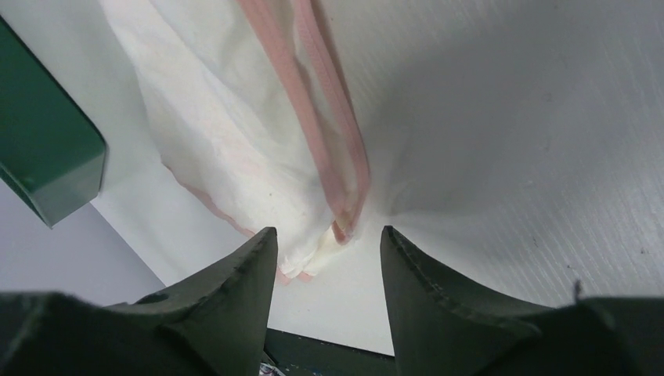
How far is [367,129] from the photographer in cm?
13.7

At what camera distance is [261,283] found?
0.11m

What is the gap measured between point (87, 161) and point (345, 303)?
32.5 centimetres

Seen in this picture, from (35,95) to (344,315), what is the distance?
37.1 centimetres

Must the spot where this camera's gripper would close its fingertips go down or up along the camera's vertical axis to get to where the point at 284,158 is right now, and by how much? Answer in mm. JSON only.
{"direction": "up", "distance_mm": 32}

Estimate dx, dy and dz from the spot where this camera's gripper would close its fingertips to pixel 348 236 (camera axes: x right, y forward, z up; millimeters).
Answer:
(12, 35, -10)

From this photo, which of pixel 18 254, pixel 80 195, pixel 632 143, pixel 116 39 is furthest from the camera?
pixel 18 254

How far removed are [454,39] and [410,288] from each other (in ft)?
0.23

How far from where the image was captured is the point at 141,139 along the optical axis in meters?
0.31

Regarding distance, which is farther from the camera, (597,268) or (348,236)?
(348,236)

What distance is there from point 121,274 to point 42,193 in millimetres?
504

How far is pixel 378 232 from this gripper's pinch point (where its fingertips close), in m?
0.04

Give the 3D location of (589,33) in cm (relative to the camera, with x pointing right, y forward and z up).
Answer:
(6.1, 7.9, 3.6)

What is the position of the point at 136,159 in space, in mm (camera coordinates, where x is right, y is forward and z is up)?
(-197, 348, 27)

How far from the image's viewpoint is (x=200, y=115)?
0.647 ft

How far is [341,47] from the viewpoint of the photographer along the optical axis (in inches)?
4.78

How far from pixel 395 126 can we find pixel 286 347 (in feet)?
1.20

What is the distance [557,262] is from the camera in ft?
0.39

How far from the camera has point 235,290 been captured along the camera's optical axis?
8.2cm

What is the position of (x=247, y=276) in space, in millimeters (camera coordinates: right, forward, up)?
(-22, 93, -25)

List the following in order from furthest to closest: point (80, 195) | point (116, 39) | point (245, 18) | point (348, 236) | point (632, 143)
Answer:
point (80, 195) → point (116, 39) → point (348, 236) → point (245, 18) → point (632, 143)

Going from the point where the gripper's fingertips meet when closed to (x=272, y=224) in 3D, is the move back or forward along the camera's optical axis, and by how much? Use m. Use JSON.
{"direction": "forward", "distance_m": 0.067}

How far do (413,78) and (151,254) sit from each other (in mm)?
635

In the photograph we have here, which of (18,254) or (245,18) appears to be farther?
(18,254)

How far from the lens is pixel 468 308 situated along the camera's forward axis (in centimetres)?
6.1

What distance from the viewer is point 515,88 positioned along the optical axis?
0.10 meters
